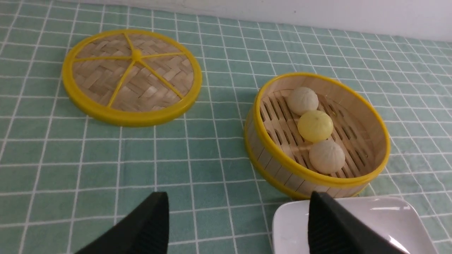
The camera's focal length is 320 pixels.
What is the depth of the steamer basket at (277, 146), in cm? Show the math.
Actual size ≈ 20.0 cm
Edges: (253, 104), (377, 175)
Size in the image = √((377 - 253)² + (175 - 104)²) = 143 px
Depth = focal length × actual size / size in the image = 320 × 20.0 / 143 = 44.8 cm
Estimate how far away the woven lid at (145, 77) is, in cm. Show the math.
Actual size ≈ 21.7 cm
Edges: (63, 77), (201, 77)
Size in the image = 201 - 63 = 138 px
Depth = focal length × actual size / size in the image = 320 × 21.7 / 138 = 50.3 cm
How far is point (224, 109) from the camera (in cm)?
55.0
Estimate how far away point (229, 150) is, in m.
0.50
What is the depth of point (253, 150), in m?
0.48
